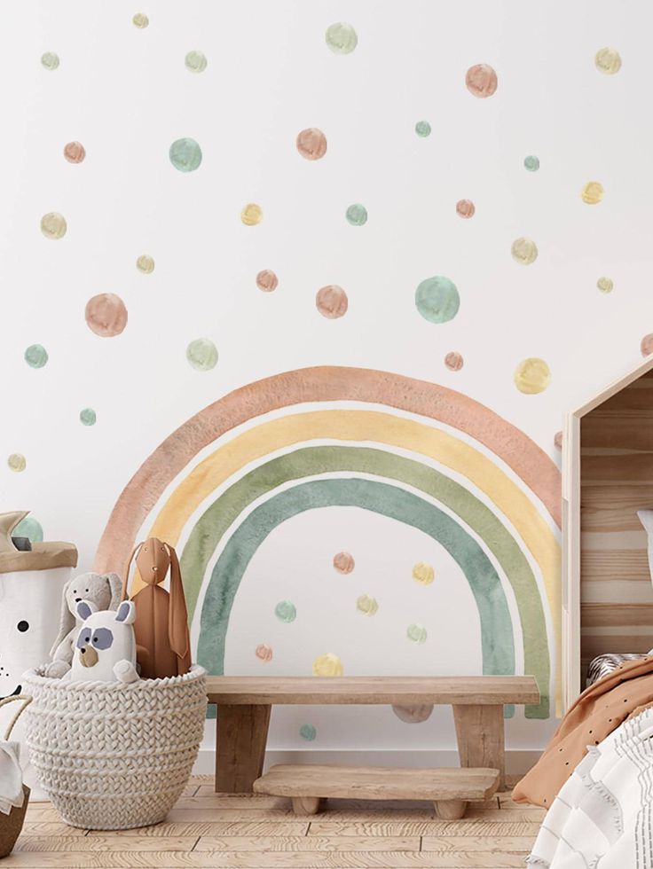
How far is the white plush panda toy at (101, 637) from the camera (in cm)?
217.8
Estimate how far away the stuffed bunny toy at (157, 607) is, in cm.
228.5
